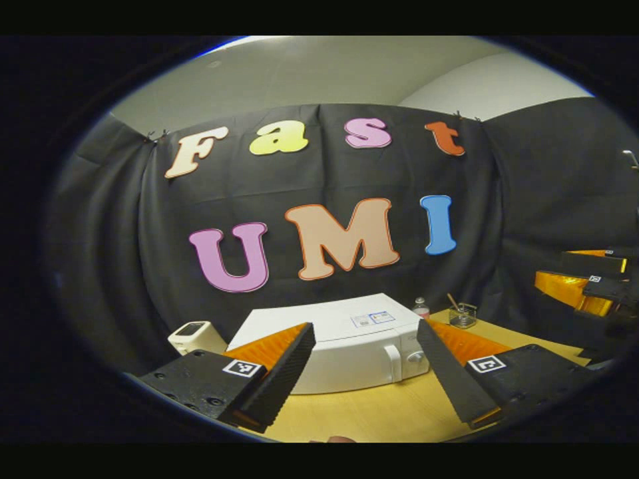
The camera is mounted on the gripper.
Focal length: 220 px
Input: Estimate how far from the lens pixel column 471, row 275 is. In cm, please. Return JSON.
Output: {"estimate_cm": 60.9}
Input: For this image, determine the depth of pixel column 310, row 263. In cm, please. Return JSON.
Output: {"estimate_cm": 59.0}
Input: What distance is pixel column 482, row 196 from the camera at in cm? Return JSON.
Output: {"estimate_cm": 59.8}
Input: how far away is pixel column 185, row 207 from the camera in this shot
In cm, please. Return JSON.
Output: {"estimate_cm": 57.3}
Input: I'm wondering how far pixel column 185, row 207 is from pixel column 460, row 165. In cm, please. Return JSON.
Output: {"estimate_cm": 98.2}
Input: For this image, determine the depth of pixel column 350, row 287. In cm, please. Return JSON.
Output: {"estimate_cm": 61.0}
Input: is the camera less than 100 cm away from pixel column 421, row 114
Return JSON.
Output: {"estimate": true}
